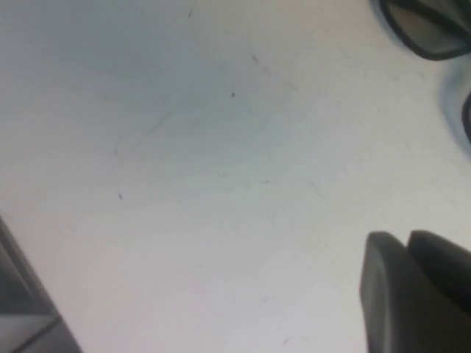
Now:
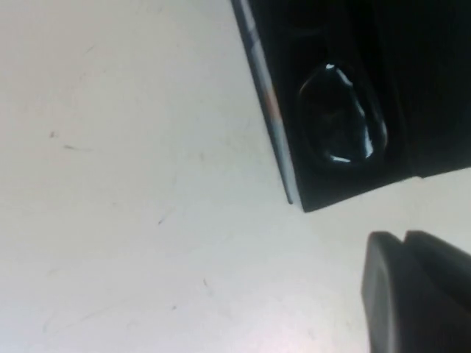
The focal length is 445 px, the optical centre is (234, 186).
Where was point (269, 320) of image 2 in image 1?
[329, 96]
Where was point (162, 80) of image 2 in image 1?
out of view
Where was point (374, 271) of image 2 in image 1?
on the gripper
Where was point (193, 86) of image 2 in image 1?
out of view
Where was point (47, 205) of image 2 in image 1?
[83, 59]
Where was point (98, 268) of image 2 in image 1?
[144, 103]
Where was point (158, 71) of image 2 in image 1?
out of view
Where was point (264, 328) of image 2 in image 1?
[326, 106]
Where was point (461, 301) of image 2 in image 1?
on the gripper
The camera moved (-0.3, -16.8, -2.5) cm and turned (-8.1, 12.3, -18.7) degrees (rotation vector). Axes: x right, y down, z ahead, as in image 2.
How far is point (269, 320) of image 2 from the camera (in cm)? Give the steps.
Match in image 1: (329, 96)
Lens distortion: small
Without the rotation = (329, 96) rotated by (8.1, -12.3, 18.7) degrees = (269, 53)
Parallax in y = 53 - 320 = -267 px
Pixels from centre = 53 - 186 = -133 px
Depth = (focal length * move down - pixels from centre * move ahead) / parallax = (445 * (-16.8) - (-133) * (-2.5)) / (-267) = (-7476 - 332.5) / (-267) = -7808.5 / (-267) = 29.2 cm
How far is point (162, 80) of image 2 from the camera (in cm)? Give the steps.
Match in image 1: out of view, so can't triangulate
Depth: about 26.8 cm
